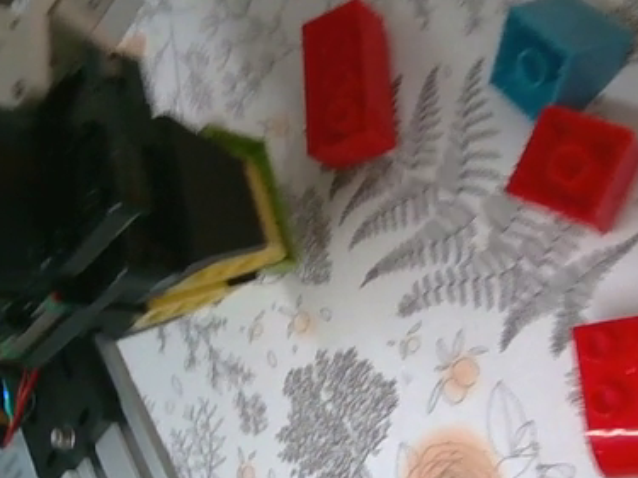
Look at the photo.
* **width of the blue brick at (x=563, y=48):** 4.0 cm.
